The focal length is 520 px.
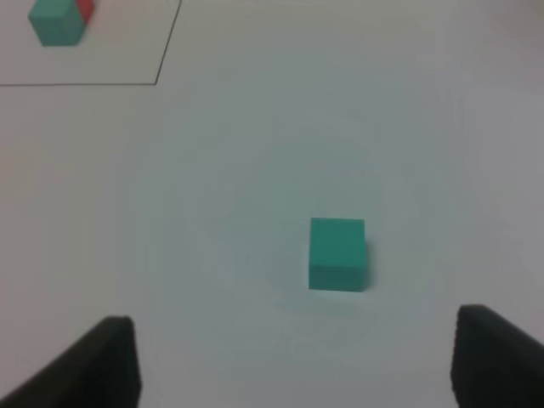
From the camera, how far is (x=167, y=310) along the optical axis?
387mm

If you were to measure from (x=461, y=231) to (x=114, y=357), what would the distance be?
0.361m

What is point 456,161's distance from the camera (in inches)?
18.11

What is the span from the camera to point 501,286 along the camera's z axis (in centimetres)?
38.6

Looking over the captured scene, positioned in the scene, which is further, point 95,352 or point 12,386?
point 12,386

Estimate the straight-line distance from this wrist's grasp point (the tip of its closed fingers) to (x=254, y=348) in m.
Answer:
0.258

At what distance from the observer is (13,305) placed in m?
0.394

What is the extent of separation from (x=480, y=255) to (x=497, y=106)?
0.568ft

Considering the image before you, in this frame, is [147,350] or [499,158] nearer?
[147,350]

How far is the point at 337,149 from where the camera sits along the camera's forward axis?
47.6 centimetres

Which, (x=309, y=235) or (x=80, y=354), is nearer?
(x=80, y=354)

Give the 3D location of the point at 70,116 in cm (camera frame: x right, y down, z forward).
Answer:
(-20.1, -8.8, 51.6)

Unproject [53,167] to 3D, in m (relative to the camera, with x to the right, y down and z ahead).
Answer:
(-0.200, -0.034, 0.475)

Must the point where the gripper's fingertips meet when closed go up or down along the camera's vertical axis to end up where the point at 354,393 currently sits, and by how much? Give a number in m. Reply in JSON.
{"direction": "down", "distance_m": 0.095}

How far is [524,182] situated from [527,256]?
0.075 metres

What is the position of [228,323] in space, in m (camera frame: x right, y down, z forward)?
(-0.033, 0.087, 0.379)

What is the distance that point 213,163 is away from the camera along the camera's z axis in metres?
0.472

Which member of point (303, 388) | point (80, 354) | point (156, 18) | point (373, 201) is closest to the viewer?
point (80, 354)

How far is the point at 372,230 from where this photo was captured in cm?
42.1

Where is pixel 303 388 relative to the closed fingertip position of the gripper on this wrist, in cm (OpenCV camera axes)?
(1.8, 9.3, 22.9)

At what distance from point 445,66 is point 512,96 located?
7.3 cm

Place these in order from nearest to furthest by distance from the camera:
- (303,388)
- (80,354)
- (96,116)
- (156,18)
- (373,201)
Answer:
(80,354)
(303,388)
(373,201)
(96,116)
(156,18)

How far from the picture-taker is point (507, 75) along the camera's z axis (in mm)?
525

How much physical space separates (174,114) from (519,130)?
1.069 feet

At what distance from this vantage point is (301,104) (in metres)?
0.515

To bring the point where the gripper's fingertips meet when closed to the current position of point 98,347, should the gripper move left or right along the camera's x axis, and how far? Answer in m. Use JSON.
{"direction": "left", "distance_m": 0.036}

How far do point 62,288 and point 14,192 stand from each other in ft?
0.379
